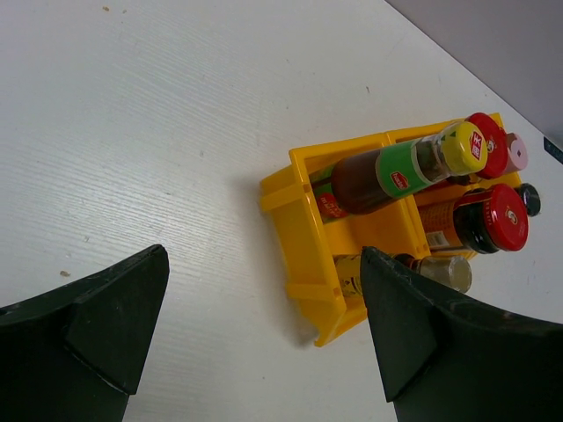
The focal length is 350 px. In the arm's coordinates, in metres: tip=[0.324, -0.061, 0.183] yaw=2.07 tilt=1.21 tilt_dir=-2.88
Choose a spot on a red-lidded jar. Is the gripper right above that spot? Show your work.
Red-lidded jar: pixel (486, 221)
Going straight down, the gripper lands at: (163, 277)
Error right in the picture ≈ 0.252 m
Error up in the picture ≈ 0.051 m
Picture right, in the arm's axes = (cos(yaw), sin(yaw)) = (cos(2.07), sin(2.07)) = (-0.479, 0.878)
Picture up, in the arm's axes = (-sin(yaw), cos(yaw)) = (-0.878, -0.479)
Move = error right × picture right + error up × picture up = 0.252 × (-0.479, 0.878) + 0.051 × (-0.878, -0.479) = (-0.165, 0.197) m
Target = tip + move = (0.324, -0.061) + (-0.165, 0.197) = (0.159, 0.136) m
Distance to move = √((-0.165)² + 0.197²) = 0.257 m
Lined up (within 0.02 m)? 0.257 ≥ 0.02, so no
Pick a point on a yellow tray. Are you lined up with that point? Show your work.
Yellow tray: pixel (310, 242)
Going straight down, the gripper lands at: (163, 277)
Error right in the picture ≈ 0.104 m
Error up in the picture ≈ 0.030 m
Picture right, in the arm's axes = (cos(yaw), sin(yaw)) = (cos(2.07), sin(2.07)) = (-0.479, 0.878)
Picture up, in the arm's axes = (-sin(yaw), cos(yaw)) = (-0.878, -0.479)
Move = error right × picture right + error up × picture up = 0.104 × (-0.479, 0.878) + 0.030 × (-0.878, -0.479) = (-0.076, 0.077) m
Target = tip + move = (0.324, -0.061) + (-0.076, 0.077) = (0.248, 0.016) m
Distance to move = √((-0.076)² + 0.077²) = 0.108 m
Lined up (within 0.02 m)? 0.108 ≥ 0.02, so no
